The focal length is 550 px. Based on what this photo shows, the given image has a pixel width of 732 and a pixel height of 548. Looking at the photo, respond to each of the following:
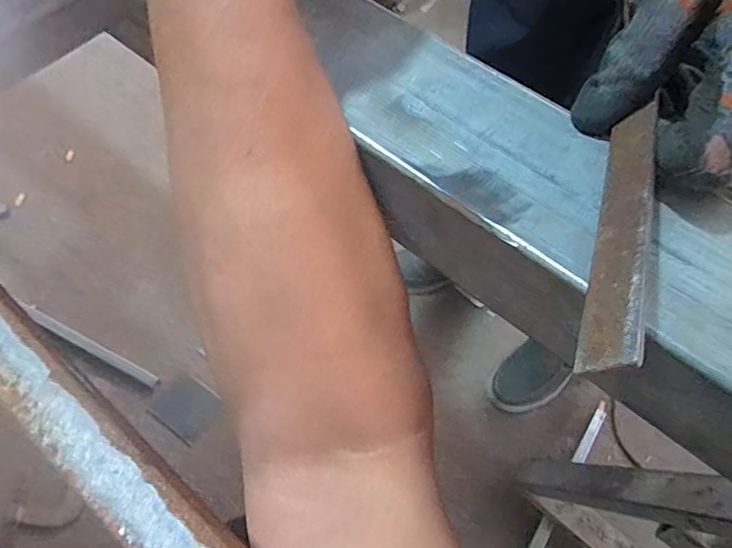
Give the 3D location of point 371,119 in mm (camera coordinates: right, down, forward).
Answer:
(3, -68, 246)

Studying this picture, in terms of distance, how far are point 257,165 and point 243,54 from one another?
0.040 m

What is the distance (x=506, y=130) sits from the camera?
0.241 metres

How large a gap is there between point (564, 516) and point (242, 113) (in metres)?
0.870

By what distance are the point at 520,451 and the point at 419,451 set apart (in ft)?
2.497

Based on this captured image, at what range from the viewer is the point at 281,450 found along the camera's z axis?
22.9cm

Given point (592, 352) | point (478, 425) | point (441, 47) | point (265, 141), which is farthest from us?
point (478, 425)

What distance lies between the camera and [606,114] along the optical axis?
9.07 inches

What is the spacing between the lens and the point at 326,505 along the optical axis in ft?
0.708

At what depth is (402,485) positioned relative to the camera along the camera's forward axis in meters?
0.218

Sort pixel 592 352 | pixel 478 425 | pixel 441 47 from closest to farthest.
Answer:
pixel 592 352, pixel 441 47, pixel 478 425

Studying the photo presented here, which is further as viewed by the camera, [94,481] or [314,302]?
[314,302]

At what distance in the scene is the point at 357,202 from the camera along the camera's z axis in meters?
0.234

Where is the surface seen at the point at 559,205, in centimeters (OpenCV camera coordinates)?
(7.8, -2.8, 21.7)

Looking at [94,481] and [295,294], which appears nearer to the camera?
[94,481]

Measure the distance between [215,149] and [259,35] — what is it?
0.146ft

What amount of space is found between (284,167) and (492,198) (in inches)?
3.28

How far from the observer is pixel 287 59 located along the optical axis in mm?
213

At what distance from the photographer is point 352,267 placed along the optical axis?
224 mm

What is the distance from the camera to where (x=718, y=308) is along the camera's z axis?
7.47 inches

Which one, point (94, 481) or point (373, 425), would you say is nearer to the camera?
point (94, 481)

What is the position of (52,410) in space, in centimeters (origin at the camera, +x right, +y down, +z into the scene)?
(-9.8, 4.3, 18.1)

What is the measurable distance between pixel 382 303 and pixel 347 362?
0.099 ft
